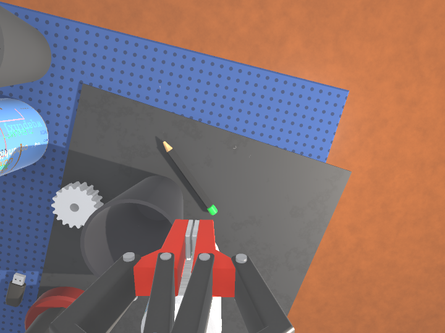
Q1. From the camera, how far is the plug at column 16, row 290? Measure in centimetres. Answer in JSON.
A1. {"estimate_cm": 35}

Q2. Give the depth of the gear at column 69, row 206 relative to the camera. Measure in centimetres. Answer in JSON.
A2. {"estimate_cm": 32}

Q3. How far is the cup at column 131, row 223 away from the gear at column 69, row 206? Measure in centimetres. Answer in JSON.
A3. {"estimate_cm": 7}

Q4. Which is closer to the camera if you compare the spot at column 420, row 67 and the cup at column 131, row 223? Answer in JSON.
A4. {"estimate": "cup at column 131, row 223"}

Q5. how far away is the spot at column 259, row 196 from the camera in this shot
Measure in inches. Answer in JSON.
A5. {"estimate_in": 13}

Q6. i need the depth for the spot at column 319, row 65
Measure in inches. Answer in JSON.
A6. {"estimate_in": 46}

